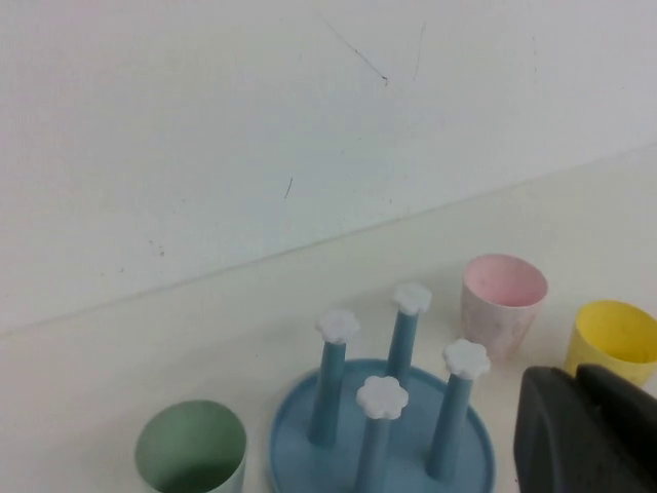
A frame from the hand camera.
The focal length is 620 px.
Comparing how far the surface at (x=386, y=234) and the stand @ (x=299, y=452) are from the camera, the farther is the surface at (x=386, y=234).
The range from the camera to the surface at (x=445, y=226) is 809 mm.
The camera is separated from the surface at (x=466, y=342) by 448 mm.
Comparing the surface at (x=626, y=42) and the surface at (x=73, y=294), the more distant object is the surface at (x=626, y=42).
Of the two, the surface at (x=447, y=43) and the surface at (x=116, y=19), the farther is the surface at (x=447, y=43).
